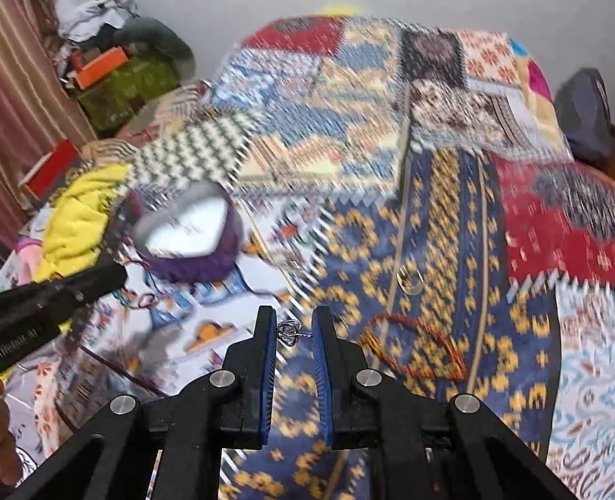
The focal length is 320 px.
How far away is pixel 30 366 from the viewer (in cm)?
36.1

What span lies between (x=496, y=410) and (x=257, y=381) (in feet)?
0.424

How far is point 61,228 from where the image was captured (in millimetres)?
470

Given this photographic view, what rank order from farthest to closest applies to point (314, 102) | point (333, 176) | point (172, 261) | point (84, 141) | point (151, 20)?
point (84, 141)
point (151, 20)
point (314, 102)
point (333, 176)
point (172, 261)

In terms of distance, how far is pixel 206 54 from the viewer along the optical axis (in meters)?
1.465

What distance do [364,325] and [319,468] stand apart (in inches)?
4.01

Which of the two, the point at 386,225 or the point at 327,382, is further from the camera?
the point at 386,225

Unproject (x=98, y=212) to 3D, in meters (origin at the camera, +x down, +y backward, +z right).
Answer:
(-0.066, -0.495, -0.382)

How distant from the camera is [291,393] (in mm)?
192

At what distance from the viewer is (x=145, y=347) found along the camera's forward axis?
8.56 inches

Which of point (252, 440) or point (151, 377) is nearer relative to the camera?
point (252, 440)

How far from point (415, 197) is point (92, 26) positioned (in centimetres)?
177.6

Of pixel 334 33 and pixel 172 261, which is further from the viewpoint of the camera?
pixel 334 33

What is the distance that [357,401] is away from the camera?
0.248 ft

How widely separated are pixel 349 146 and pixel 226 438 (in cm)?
29.1

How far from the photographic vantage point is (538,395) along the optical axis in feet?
0.392

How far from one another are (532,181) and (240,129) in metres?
0.320

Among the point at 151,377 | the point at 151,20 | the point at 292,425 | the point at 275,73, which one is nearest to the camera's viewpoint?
the point at 292,425

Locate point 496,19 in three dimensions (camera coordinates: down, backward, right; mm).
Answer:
(-971, -926, 840)

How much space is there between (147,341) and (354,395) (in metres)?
0.200

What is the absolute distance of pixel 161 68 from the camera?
1433mm

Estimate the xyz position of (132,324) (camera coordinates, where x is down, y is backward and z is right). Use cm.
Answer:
(6.3, -23.2, -14.3)

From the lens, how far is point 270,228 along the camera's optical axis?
289mm
